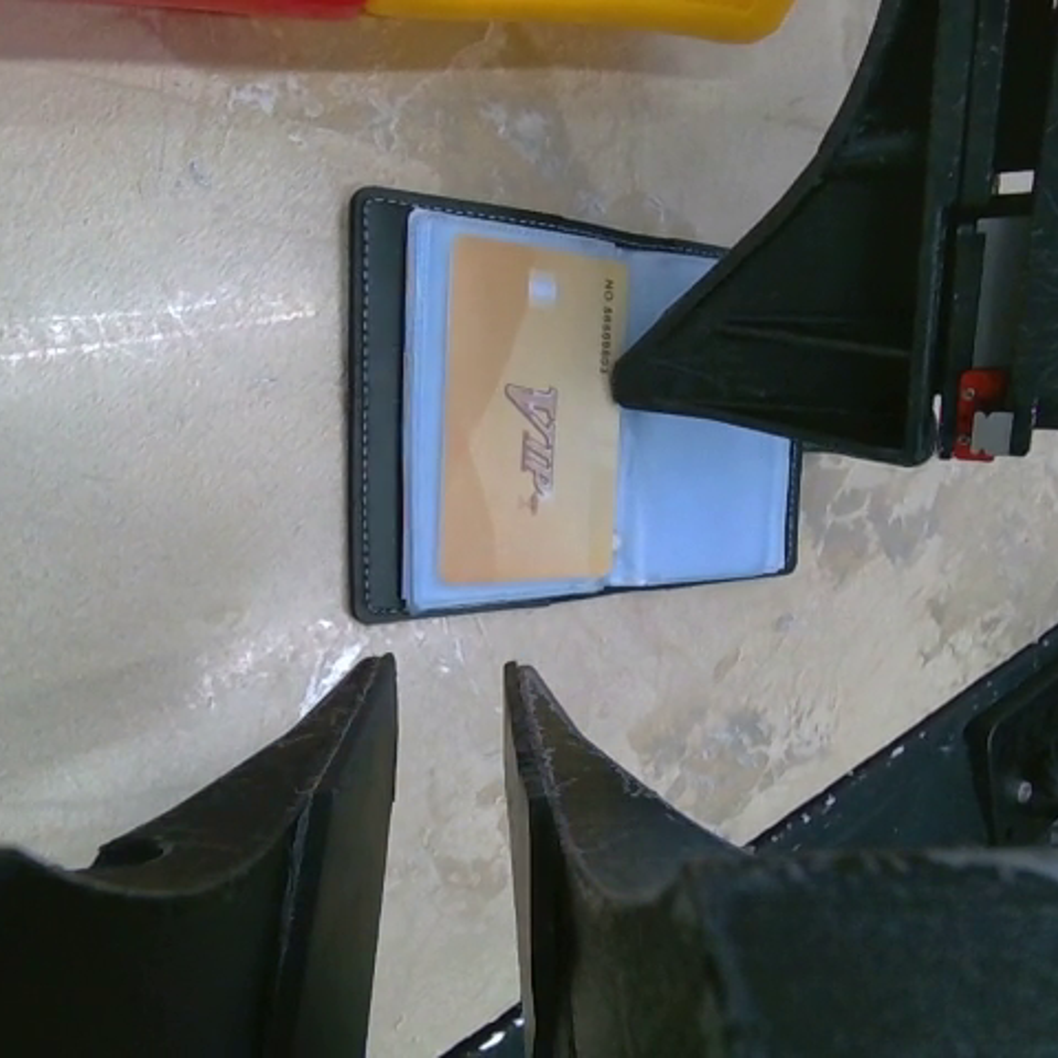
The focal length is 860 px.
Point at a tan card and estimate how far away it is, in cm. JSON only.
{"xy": [536, 325], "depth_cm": 22.0}
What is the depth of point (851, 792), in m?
0.326
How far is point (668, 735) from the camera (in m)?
0.275
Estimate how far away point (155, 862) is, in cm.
6.7
